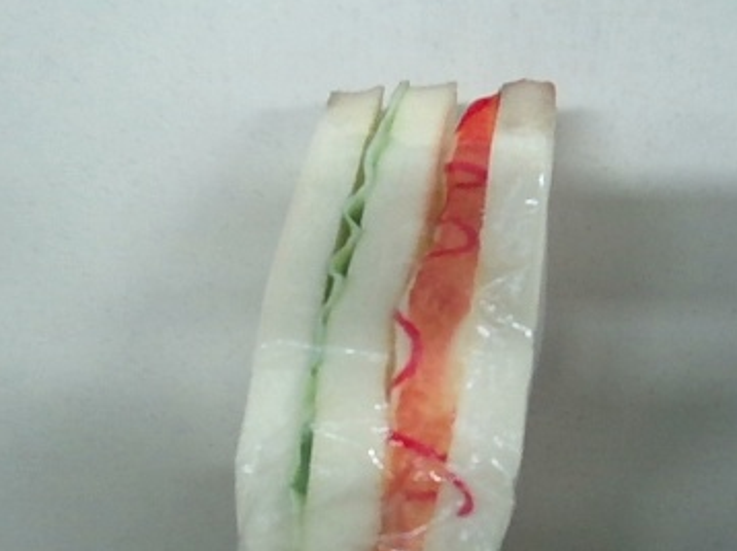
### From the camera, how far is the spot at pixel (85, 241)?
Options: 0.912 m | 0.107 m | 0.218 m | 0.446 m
0.218 m

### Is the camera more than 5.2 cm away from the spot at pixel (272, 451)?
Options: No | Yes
Yes

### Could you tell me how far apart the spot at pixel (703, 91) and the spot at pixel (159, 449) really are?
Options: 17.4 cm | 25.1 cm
17.4 cm

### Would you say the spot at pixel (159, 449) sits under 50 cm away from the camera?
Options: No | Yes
Yes

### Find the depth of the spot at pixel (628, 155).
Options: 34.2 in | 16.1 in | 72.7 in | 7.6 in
7.6 in

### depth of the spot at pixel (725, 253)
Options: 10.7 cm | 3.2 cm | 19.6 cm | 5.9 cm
19.6 cm

